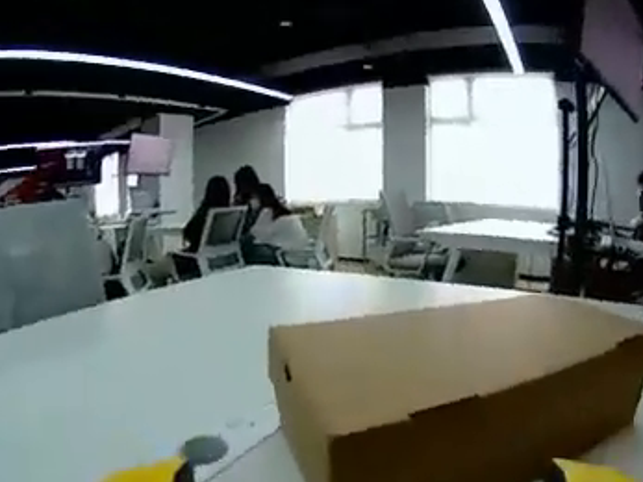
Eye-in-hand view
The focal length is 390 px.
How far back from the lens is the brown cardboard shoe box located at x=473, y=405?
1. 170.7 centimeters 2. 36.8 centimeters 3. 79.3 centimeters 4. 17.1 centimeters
4
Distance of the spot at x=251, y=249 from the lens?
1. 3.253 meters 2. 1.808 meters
1
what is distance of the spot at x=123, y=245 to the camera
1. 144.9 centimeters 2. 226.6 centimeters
2
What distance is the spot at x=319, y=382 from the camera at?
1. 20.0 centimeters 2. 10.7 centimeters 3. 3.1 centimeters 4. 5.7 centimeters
1
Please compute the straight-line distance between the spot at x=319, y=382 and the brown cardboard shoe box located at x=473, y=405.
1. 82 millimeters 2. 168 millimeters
1
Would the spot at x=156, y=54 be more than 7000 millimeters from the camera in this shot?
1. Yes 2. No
2
